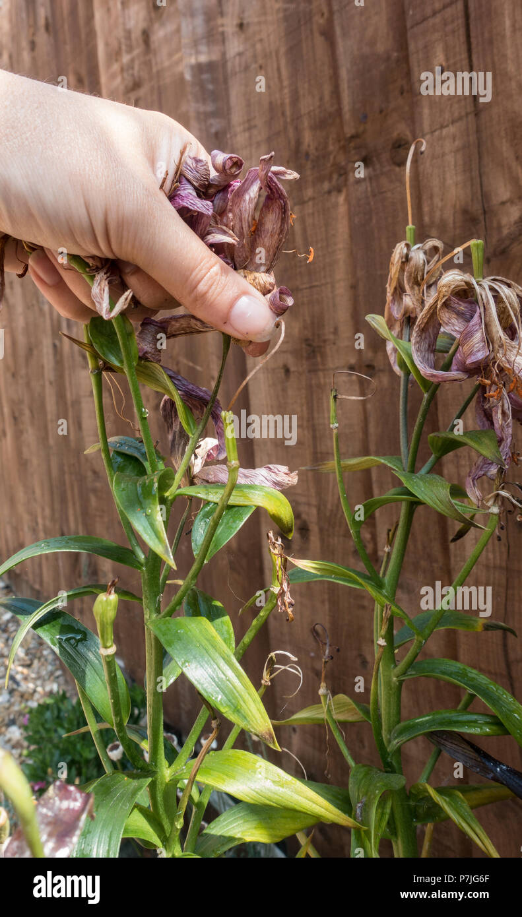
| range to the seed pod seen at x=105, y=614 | 34.7 centimetres. |
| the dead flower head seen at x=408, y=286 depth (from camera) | 46.8 centimetres. |
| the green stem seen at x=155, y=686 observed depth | 41.9 centimetres. |
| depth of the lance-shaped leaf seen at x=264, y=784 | 38.1 centimetres. |
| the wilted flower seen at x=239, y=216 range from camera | 38.8 centimetres. |
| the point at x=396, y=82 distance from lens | 64.9 centimetres. |
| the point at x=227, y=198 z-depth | 39.5 centimetres. |
